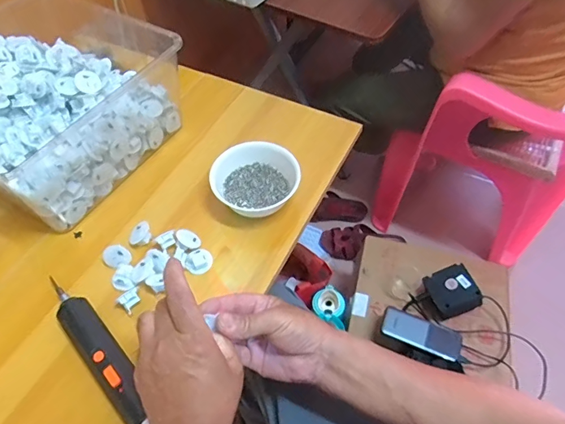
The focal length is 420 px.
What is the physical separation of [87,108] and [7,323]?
11.30 inches

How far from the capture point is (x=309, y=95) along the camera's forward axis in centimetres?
108.2

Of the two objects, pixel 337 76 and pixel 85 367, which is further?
pixel 337 76

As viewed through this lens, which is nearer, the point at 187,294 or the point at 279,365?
the point at 187,294

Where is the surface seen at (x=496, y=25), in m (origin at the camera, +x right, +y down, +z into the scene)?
(0.328, -0.286, 0.648)

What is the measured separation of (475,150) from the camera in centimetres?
86.4

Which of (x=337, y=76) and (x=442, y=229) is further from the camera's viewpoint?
(x=442, y=229)

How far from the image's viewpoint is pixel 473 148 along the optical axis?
2.840 feet

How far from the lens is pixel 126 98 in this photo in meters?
0.595

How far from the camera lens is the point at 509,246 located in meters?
1.038

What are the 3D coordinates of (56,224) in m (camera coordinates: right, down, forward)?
(-0.294, 0.017, 0.549)

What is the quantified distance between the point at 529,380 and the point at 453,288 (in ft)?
0.603

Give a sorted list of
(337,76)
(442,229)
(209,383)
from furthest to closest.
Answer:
(442,229), (337,76), (209,383)

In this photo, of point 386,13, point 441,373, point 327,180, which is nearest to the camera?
point 441,373

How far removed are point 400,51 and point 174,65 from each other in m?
0.500

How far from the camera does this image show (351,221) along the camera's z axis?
3.743 feet

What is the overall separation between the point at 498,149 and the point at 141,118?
2.248ft

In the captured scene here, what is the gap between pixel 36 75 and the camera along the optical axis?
58.5 centimetres

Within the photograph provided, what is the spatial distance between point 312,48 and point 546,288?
1.035 m

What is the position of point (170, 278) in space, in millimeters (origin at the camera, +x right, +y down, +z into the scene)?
(-96, 57, 365)

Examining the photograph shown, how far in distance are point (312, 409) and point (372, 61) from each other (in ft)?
2.418

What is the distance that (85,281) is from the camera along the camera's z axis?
51.7 cm

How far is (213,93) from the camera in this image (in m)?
0.695
